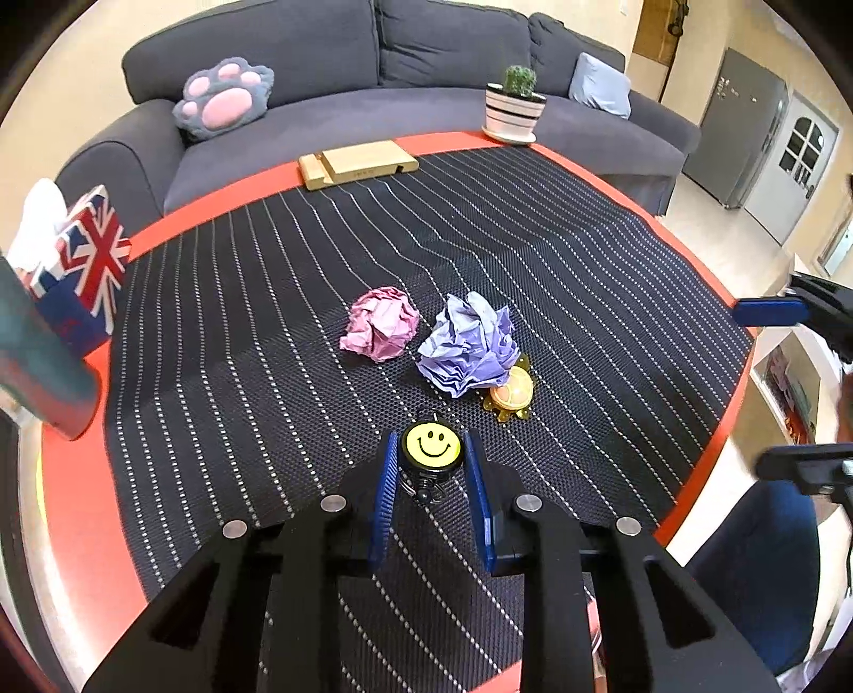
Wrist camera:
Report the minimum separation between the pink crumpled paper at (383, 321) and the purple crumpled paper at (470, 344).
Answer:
1 cm
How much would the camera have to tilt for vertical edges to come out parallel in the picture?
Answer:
55°
